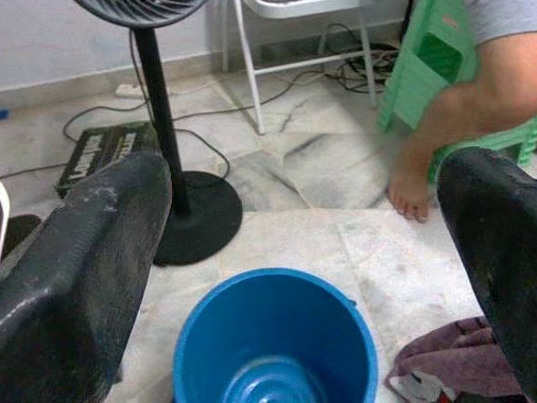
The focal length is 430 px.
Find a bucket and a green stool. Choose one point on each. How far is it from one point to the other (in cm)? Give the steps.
Bucket: pixel (287, 361), depth ≈ 78.5 cm
Green stool: pixel (437, 57), depth ≈ 106.9 cm
Difference across the image ≈ 72.3 cm
Depth difference = 106.9 - 78.5 = 28.4 cm
Total distance = √(difference across the image² + depth difference²) = √(72.3² + 28.4²) = 77.7 cm
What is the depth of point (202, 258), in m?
0.944
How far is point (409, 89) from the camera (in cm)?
114.5
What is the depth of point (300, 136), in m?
1.278
